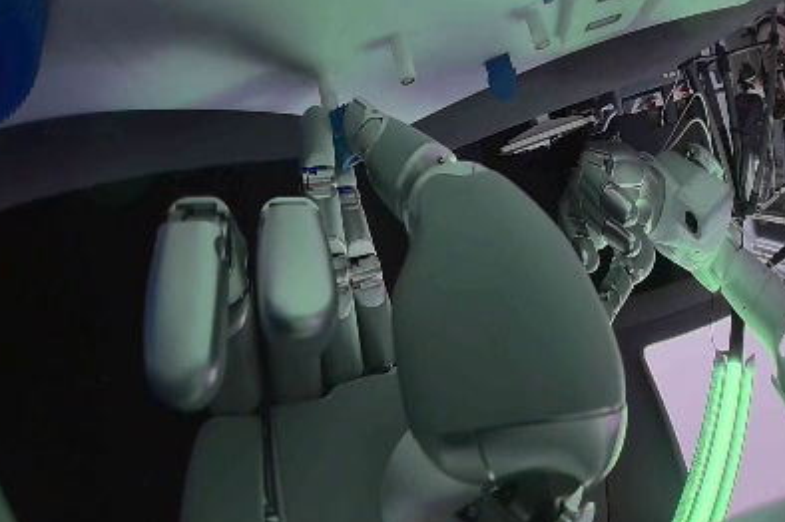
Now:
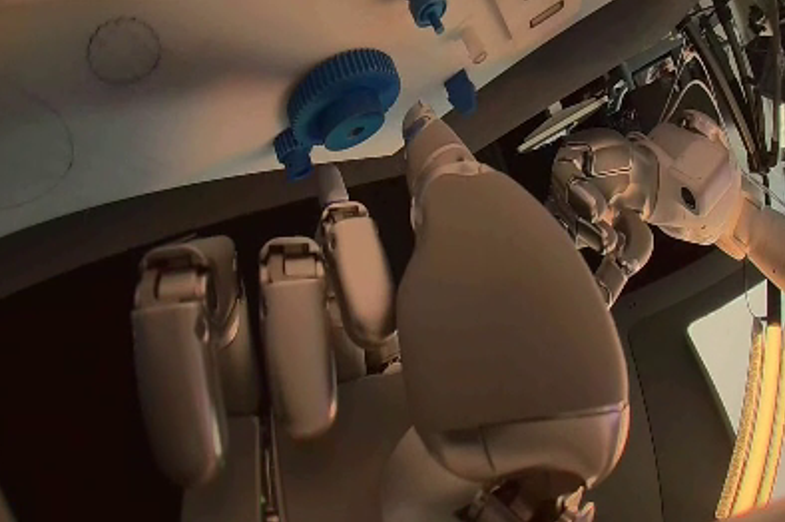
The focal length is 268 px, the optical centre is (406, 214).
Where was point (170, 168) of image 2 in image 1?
[171, 83]
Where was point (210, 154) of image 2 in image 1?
[225, 75]
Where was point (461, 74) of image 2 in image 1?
[504, 58]
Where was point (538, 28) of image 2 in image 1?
[590, 33]
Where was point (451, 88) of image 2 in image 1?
[491, 69]
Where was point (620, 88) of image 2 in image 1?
[608, 111]
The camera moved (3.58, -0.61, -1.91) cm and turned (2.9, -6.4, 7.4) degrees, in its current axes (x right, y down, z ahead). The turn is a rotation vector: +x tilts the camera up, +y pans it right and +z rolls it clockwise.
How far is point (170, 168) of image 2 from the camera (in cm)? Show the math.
Same point in image 1: (171, 83)
Lens distortion: too large to triangulate
Depth by eye ≈ 10.6 cm
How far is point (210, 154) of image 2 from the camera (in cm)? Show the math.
Same point in image 1: (225, 75)
Lens distortion: too large to triangulate
Depth by eye ≈ 12.0 cm
